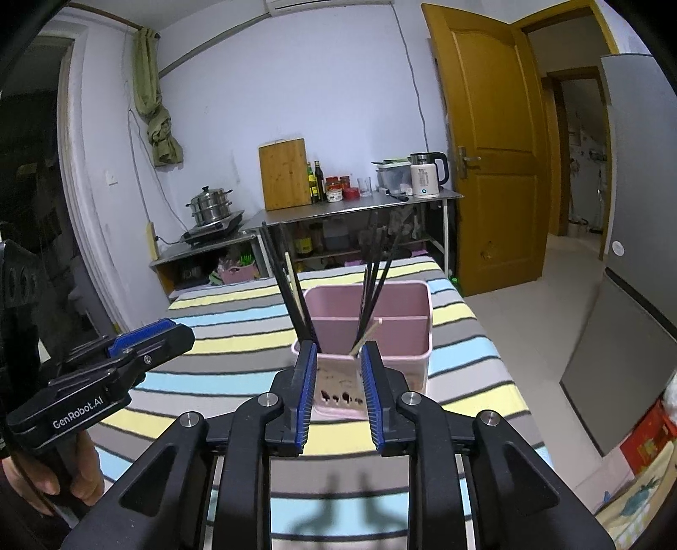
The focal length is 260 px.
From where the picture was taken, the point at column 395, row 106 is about 1.4 m away.
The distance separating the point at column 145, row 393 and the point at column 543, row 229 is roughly 2.2 m.
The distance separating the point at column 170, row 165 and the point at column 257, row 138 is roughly 0.7 m.
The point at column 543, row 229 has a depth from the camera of 1.4 m.
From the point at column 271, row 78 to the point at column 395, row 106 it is 0.8 m.
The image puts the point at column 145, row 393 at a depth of 0.4 m.
